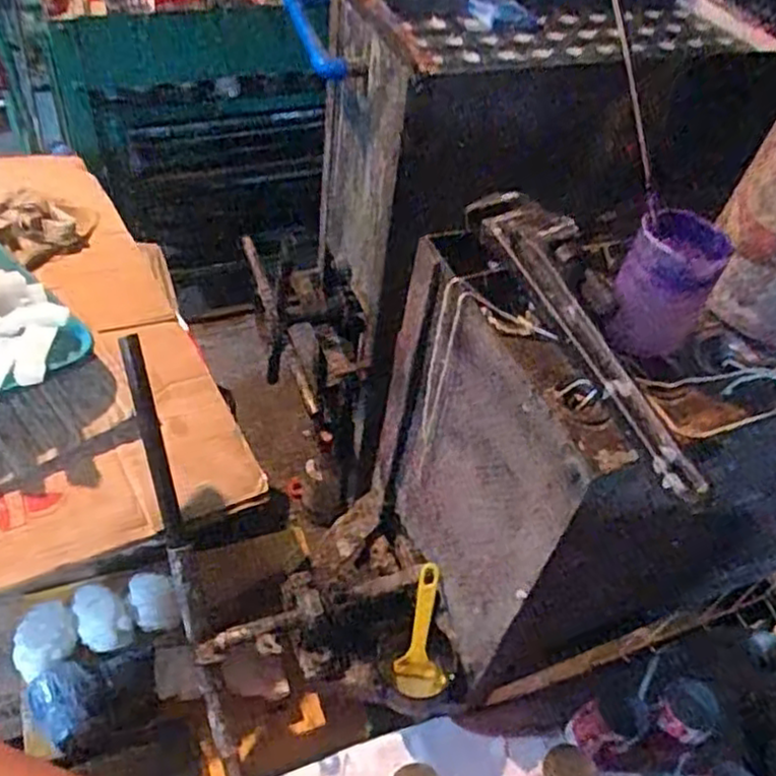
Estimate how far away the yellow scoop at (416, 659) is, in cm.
73.0
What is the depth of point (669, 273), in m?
0.513
